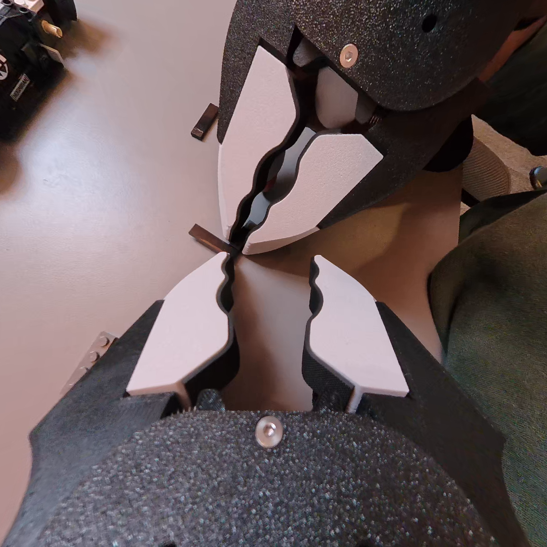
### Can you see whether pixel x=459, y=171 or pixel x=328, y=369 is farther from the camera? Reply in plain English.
Probably pixel x=459, y=171.

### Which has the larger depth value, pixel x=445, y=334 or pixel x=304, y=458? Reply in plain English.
pixel x=445, y=334

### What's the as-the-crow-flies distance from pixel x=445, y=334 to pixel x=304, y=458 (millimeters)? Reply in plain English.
Approximately 178 mm.

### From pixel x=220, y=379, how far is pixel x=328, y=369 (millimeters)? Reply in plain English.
It comes to 33 mm.

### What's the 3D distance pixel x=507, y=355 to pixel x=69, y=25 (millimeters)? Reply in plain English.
About 348 mm.

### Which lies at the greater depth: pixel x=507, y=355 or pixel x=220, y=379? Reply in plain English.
Pixel x=507, y=355 lies farther out.

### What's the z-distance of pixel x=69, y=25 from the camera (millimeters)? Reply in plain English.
The depth is 160 mm.

